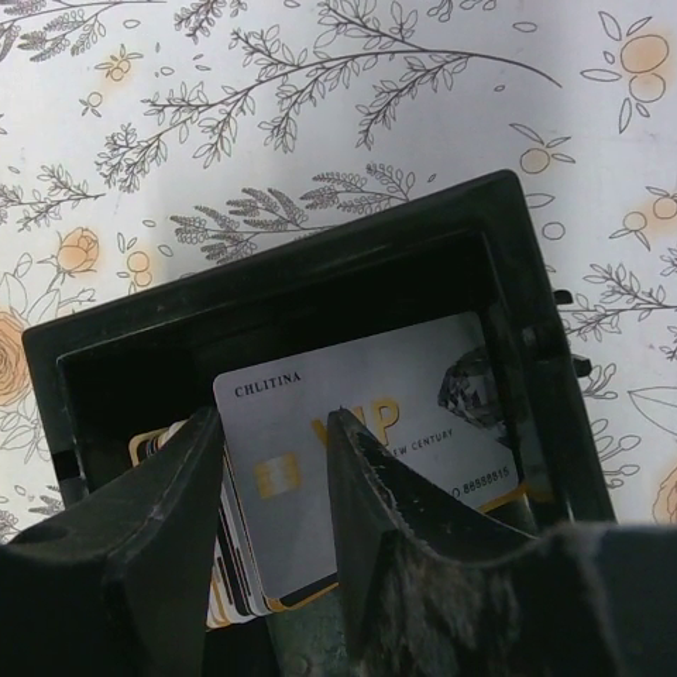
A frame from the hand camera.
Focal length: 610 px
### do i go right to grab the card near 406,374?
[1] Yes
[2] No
[1] Yes

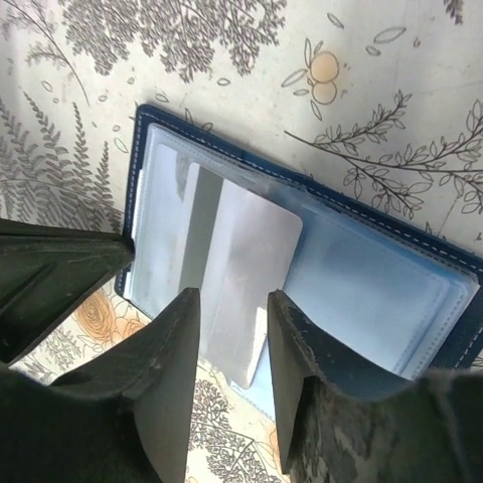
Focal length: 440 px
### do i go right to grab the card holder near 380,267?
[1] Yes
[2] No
[1] Yes

